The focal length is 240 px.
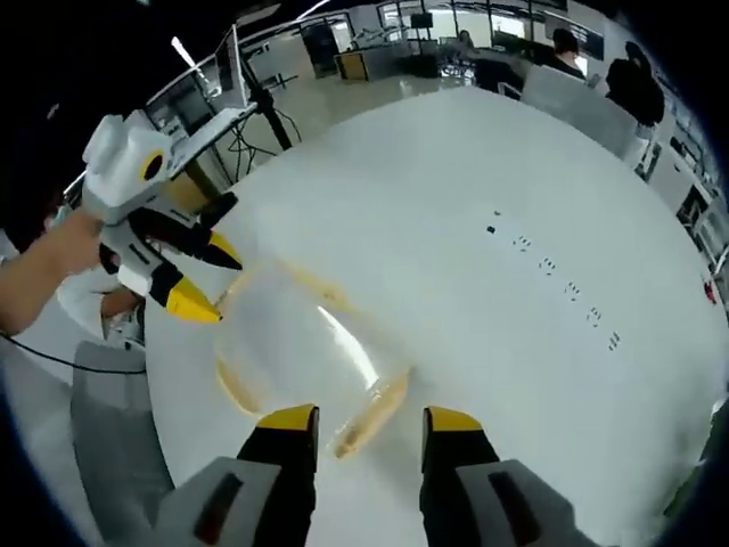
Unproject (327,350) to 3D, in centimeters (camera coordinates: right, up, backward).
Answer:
(-4.0, -6.0, -23.9)

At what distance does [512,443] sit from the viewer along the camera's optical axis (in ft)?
0.50

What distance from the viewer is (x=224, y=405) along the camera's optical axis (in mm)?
232

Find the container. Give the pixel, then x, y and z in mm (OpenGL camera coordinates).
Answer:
[296,342], at (-76, -56, -251)

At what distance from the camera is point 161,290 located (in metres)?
0.14

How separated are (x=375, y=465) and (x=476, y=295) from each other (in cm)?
19.3

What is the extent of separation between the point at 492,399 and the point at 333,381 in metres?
0.15

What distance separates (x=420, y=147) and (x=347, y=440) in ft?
1.52

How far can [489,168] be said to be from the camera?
1.046 feet

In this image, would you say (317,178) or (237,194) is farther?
(237,194)

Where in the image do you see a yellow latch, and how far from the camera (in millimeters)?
[366,425], 194 millimeters

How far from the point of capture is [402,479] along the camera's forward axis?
16.4 centimetres

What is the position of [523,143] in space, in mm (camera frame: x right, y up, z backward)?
(324, 307, -344)

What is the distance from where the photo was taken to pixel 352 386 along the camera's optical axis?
21.6 cm

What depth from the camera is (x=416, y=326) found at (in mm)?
230

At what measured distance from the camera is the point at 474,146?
0.36 metres

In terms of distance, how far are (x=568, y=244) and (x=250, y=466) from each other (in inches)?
14.39

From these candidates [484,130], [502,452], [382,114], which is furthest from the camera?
[382,114]

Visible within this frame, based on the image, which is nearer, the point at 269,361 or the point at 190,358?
the point at 269,361
